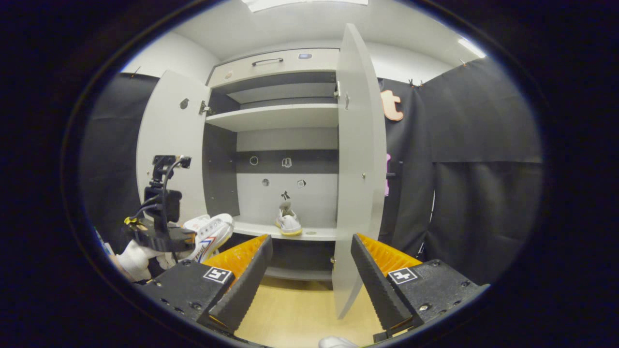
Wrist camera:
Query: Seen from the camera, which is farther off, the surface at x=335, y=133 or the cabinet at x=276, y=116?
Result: the surface at x=335, y=133
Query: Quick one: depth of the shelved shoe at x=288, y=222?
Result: 43 cm
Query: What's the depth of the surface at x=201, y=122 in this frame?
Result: 41 cm
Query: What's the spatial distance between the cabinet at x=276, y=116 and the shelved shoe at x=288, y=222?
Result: 40 cm
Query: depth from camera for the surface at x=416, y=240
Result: 90 cm
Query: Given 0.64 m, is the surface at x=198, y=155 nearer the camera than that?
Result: yes
